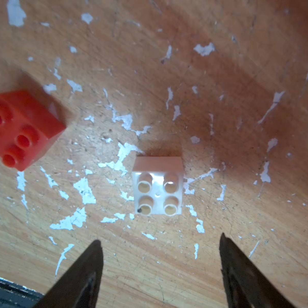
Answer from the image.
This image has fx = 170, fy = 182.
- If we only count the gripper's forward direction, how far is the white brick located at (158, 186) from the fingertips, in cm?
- ~2.8 centimetres.
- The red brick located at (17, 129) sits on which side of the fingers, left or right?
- Left.
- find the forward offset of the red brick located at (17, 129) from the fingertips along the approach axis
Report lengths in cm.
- ~3.6 centimetres.
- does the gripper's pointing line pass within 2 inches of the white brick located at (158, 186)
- Yes.
